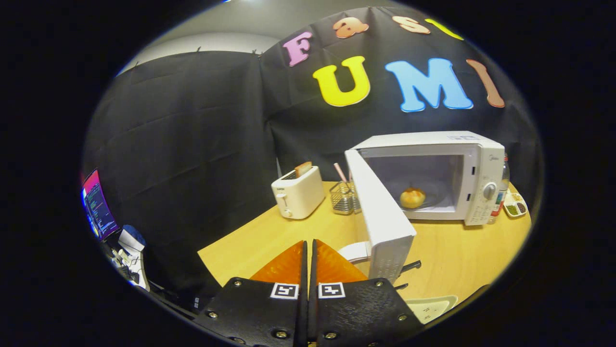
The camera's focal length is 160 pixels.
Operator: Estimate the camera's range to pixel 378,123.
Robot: 63.8 centimeters
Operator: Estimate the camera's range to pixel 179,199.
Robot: 59.6 centimeters
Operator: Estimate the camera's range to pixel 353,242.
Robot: 35.9 centimeters
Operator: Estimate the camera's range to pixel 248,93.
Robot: 86.1 centimeters
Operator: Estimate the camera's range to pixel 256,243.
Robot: 44.0 centimeters
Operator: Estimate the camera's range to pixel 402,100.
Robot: 51.9 centimeters
